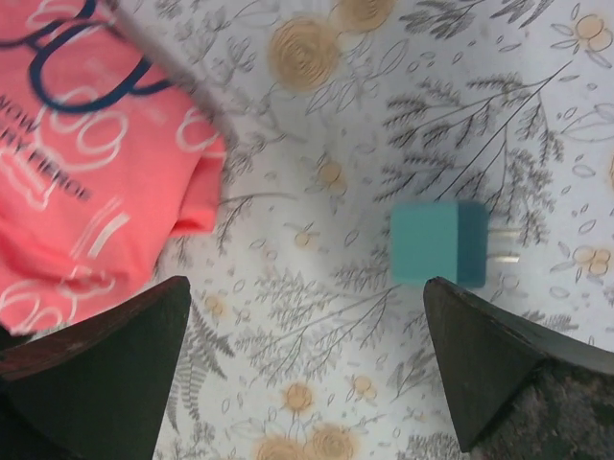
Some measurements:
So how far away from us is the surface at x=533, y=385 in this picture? 7.7 centimetres
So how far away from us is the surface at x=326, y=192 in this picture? 23.6 centimetres
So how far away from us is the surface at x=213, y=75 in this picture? 24.1 centimetres
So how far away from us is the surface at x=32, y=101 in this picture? 19.8 centimetres
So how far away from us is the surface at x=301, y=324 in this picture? 25.7 centimetres
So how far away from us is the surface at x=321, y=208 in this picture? 23.9 centimetres
